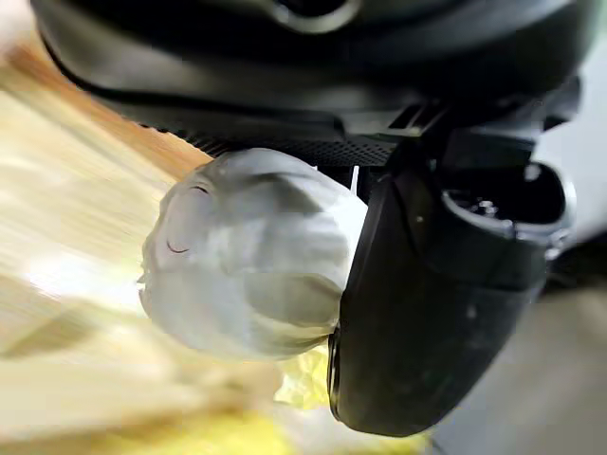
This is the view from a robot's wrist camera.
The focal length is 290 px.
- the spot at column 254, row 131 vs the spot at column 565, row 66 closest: The spot at column 565, row 66.
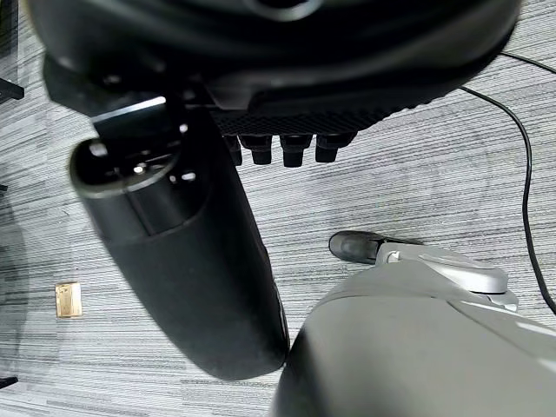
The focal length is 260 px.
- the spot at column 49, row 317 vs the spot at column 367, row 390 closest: The spot at column 367, row 390.
